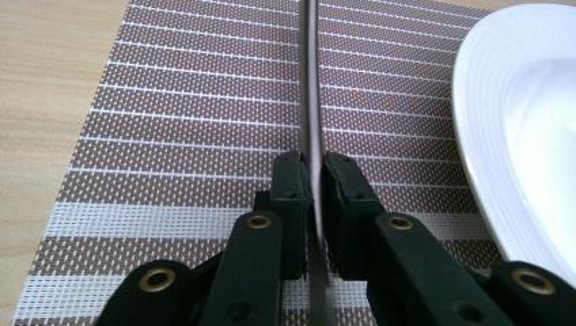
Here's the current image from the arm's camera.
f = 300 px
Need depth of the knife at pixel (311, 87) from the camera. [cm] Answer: 11.2
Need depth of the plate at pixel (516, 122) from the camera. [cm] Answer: 13.6
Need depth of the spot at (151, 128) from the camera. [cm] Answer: 11.5
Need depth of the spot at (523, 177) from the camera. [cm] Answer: 13.0
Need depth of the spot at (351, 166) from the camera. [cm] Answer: 9.2
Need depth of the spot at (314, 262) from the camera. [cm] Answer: 8.5
